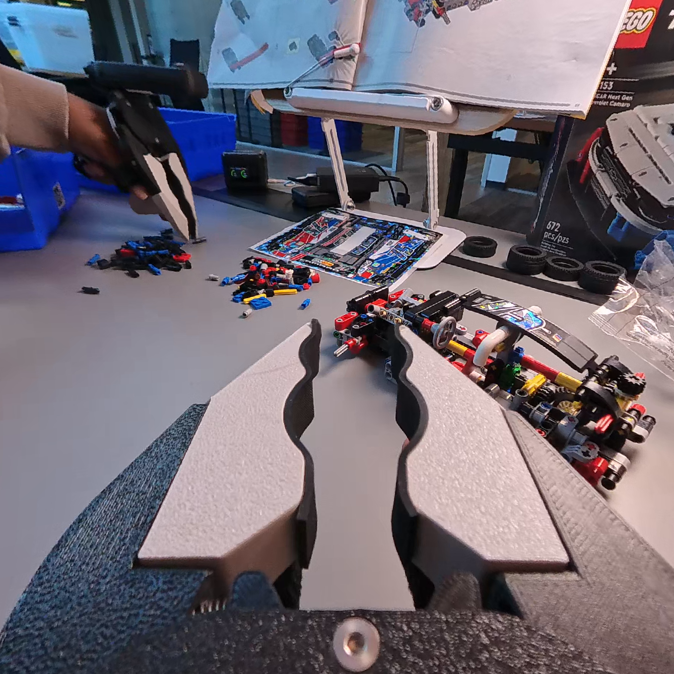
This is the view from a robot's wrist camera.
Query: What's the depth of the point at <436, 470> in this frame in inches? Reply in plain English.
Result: Roughly 3.0 inches.
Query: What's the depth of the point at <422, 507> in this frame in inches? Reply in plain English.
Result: Roughly 2.7 inches.
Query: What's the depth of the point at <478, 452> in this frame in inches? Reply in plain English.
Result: Roughly 3.1 inches.
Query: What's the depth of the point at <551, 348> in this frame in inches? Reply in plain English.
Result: Roughly 8.8 inches.
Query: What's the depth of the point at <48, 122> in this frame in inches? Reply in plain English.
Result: Roughly 18.2 inches.
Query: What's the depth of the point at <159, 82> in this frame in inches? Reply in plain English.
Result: Roughly 17.9 inches.
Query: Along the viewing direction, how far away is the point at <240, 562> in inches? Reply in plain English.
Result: About 2.4 inches.
